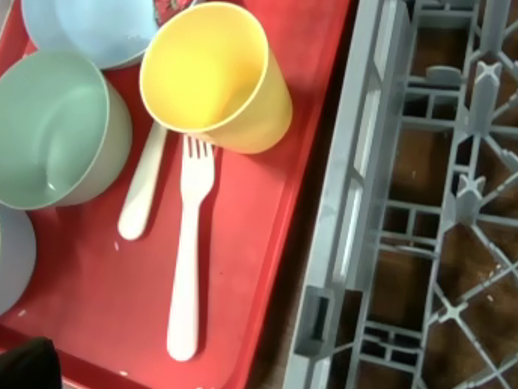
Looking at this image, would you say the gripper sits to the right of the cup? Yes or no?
Yes
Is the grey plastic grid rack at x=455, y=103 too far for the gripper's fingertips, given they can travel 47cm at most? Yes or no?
No
